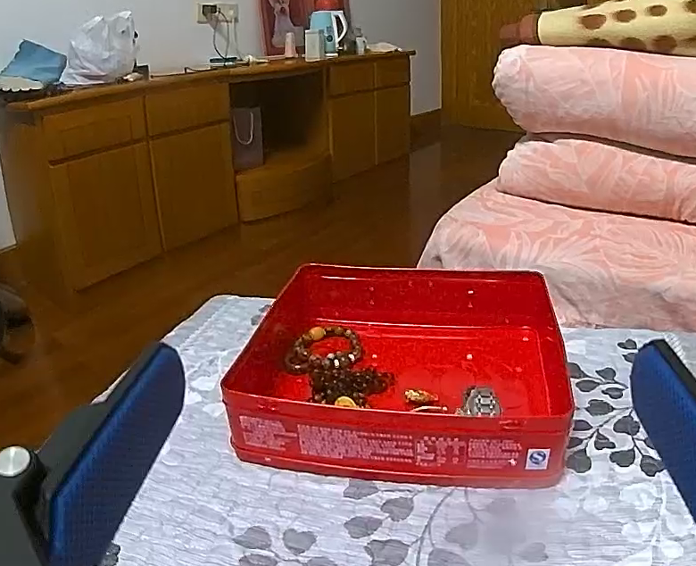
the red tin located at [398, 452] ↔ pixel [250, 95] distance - 7 ft
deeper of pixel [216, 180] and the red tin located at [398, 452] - Pixel [216, 180]
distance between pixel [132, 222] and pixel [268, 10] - 5 ft
